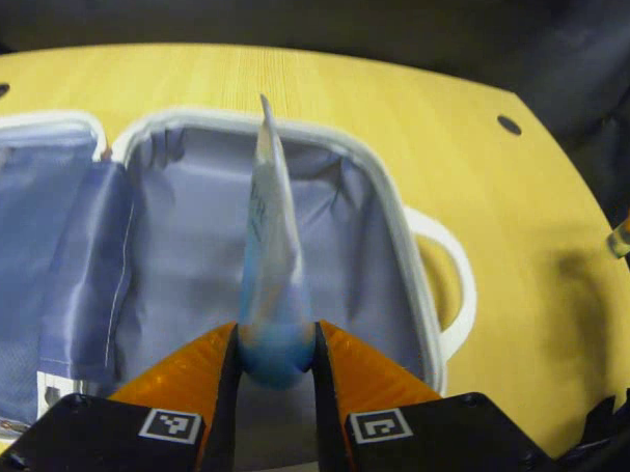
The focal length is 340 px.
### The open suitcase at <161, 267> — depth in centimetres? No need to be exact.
around 22 cm

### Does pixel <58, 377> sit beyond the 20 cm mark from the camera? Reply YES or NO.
NO

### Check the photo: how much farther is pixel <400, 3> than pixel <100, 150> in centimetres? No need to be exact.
around 19 cm

